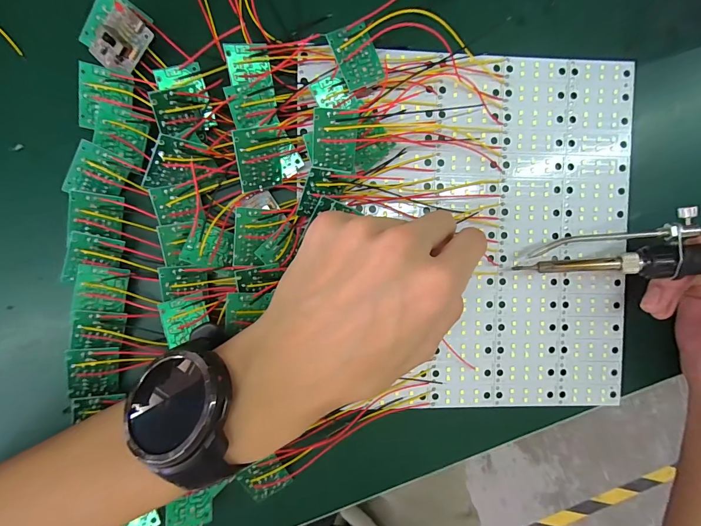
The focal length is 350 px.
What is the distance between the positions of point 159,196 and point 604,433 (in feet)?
4.415

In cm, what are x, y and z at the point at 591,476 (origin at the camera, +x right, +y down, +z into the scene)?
(73.7, 65.3, 107.0)

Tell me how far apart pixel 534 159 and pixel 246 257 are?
20.3 centimetres

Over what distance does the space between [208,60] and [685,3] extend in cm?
32.2

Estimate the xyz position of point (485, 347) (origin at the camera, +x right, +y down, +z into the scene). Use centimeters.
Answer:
(9.4, 5.9, 24.3)

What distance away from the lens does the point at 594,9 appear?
24.4 cm

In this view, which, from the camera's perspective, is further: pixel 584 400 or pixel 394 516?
pixel 394 516

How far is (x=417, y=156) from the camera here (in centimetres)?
23.3

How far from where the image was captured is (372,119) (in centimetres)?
21.2

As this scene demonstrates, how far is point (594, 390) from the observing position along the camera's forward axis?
0.248 m

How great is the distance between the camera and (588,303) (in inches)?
9.65

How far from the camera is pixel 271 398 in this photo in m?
0.155

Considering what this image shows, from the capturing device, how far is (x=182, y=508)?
0.214 meters

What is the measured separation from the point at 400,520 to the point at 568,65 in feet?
1.424

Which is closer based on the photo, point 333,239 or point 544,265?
point 333,239

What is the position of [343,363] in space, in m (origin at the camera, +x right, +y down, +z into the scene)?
(-0.003, 0.045, 0.155)

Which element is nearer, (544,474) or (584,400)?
(584,400)

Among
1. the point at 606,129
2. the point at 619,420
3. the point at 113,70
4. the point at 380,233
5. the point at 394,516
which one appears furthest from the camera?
the point at 619,420

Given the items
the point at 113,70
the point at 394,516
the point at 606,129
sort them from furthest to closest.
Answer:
the point at 394,516 > the point at 606,129 > the point at 113,70

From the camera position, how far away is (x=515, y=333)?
0.243 meters

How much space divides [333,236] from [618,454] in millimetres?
1324

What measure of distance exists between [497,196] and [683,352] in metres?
0.174

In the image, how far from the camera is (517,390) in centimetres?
24.6
